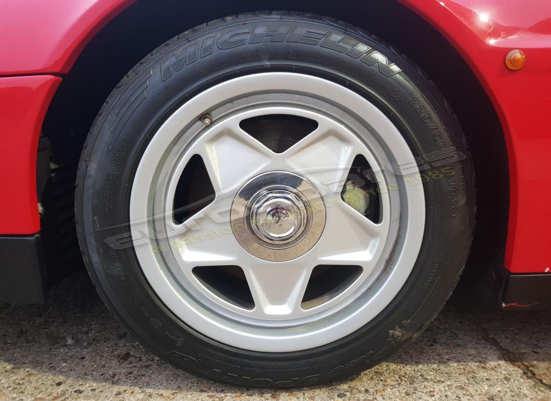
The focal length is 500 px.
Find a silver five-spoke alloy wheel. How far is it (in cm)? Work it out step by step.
Location: (277, 213)
Edge pixels: (131, 222), (423, 204)
Apparent size = √((423 − 131)² + (222 − 204)²) = 293 px
Actual size ≈ 45.0 cm
Depth = focal length × actual size / apparent size = 500 × 45.0 / 293 = 76.8 cm
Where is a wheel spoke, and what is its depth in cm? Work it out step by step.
Location: (205, 239)
Edge pixels: (170, 239), (235, 239)
Apparent size = 235 − 170 = 65 px
Actual size ≈ 10.2 cm
Depth = focal length × actual size / apparent size = 500 × 10.2 / 65 = 78.5 cm
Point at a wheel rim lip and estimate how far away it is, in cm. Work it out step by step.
Location: (238, 331)
Edge pixels: (244, 77), (284, 351)
Apparent size = √((284 − 244)² + (351 − 77)²) = 277 px
Actual size ≈ 43.4 cm
Depth = focal length × actual size / apparent size = 500 × 43.4 / 277 = 78.3 cm
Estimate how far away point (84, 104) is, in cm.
94.1
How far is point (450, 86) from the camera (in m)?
0.84
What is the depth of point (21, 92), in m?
0.72
